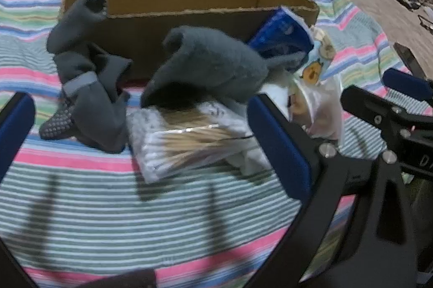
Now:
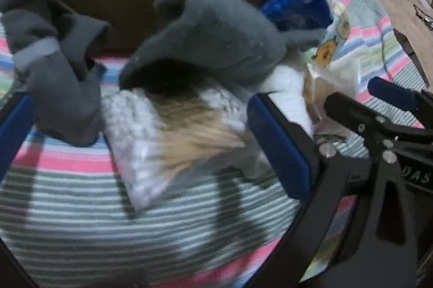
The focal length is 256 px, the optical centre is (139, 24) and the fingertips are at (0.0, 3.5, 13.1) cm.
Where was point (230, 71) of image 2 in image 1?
[222, 89]
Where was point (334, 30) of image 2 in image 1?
[317, 53]
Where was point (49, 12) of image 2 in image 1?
[88, 53]
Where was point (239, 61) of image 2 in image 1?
[228, 80]
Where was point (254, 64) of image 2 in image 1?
[241, 82]
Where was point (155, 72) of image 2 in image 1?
[166, 93]
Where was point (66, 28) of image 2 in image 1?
[101, 65]
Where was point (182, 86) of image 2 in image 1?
[185, 102]
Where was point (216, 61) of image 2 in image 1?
[209, 80]
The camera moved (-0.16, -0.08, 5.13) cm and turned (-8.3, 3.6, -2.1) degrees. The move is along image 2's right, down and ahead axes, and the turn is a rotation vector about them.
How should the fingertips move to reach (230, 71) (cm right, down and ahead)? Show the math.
In image 1: (222, 89)
Lens distortion: small
Without the rotation = (222, 89) rotated by (8.3, -3.6, 2.1) degrees = (201, 52)
Disparity in x = 201 - 230 = -29 px
Pixels from centre = 201 - 139 = 62 px
Depth = (focal length * move right - pixels from centre * move ahead) / disparity = (256 * (-0.16) - 62 * 5.13) / (-29) = (-40.96 - 318.06) / (-29) = -359.02 / (-29) = 12.4 cm
Right of the camera ≈ 4.7 cm
Down from the camera ≈ 2.4 cm
From the fingertips = (right, down, depth) - fingertips = (4.7, 2.4, 12.4) - (0.0, 3.5, 13.1) = (4.7, -1.1, -0.7) cm
Would the fingertips close on that exact spot? maybe
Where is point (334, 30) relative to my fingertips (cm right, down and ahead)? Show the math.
In image 1: (317, 53)
Lens distortion: too large to triangulate
Depth ≈ 16.7 cm
Right of the camera ≈ 16.2 cm
Down from the camera ≈ 0.5 cm
From the fingertips = (right, down, depth) - fingertips = (16.2, 0.5, 16.7) - (0.0, 3.5, 13.1) = (16.2, -3.0, 3.6) cm
Would the fingertips close on that exact spot? no
